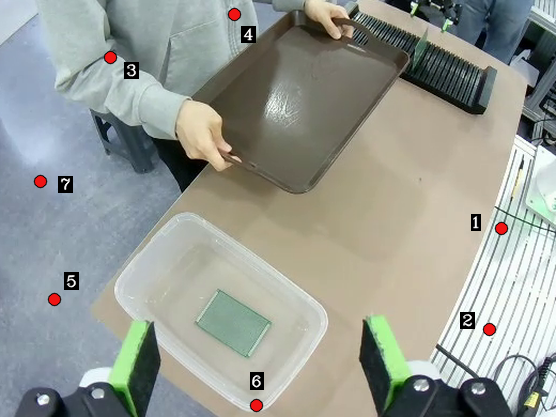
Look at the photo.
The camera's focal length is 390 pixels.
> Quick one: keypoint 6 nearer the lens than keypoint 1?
Yes.
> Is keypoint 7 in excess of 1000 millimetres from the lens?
Yes.
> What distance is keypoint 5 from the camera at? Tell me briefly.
Roughly 1539 millimetres.
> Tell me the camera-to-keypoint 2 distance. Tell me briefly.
Its depth is about 801 millimetres.
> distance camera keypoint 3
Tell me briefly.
I'd say 600 millimetres.
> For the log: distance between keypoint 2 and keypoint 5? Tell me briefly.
My estimate is 1714 millimetres.
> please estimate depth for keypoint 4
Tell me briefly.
Around 714 millimetres.
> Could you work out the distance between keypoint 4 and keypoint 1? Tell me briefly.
My estimate is 842 millimetres.
